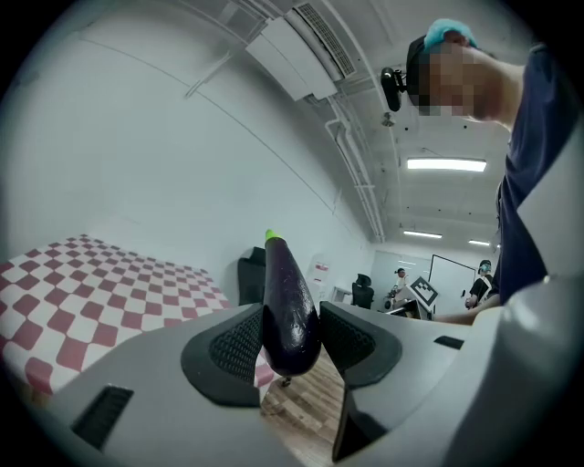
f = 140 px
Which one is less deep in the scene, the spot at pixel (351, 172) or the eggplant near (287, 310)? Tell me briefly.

The eggplant near (287, 310), by the look of it.

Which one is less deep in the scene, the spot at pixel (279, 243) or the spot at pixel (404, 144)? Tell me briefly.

The spot at pixel (279, 243), by the look of it.

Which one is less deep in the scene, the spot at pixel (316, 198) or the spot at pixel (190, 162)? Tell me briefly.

The spot at pixel (190, 162), by the look of it.

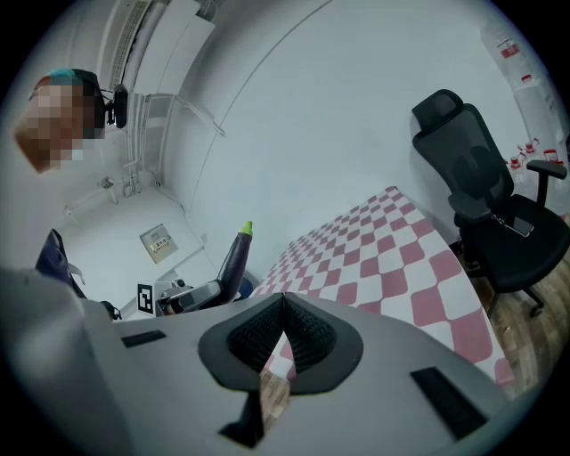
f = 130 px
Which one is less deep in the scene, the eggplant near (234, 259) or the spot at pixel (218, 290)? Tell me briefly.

The spot at pixel (218, 290), by the look of it.

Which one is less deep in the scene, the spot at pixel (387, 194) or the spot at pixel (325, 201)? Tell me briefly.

The spot at pixel (387, 194), by the look of it.

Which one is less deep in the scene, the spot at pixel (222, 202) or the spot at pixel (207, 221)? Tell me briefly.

The spot at pixel (222, 202), by the look of it.

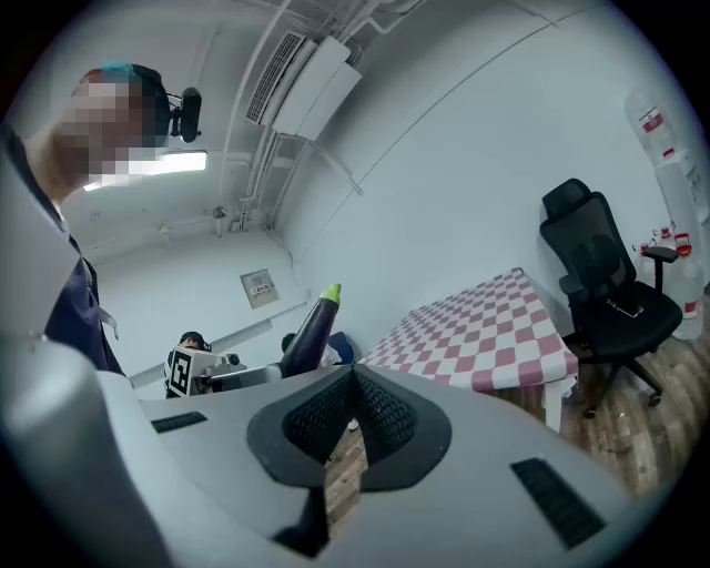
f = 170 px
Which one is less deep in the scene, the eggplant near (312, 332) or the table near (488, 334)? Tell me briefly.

The eggplant, by the look of it.

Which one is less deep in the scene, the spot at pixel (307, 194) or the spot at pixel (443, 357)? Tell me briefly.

The spot at pixel (443, 357), by the look of it.

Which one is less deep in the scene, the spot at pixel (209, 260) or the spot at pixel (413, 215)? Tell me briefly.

The spot at pixel (413, 215), by the look of it.

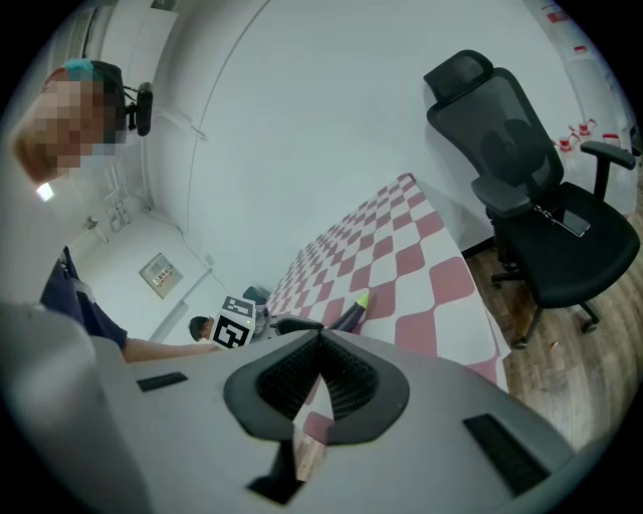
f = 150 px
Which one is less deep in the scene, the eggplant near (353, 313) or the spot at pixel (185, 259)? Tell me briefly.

The eggplant near (353, 313), by the look of it.

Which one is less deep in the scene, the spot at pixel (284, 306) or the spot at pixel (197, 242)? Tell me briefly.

The spot at pixel (284, 306), by the look of it.

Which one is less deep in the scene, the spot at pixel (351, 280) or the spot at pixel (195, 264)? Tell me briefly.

The spot at pixel (351, 280), by the look of it.

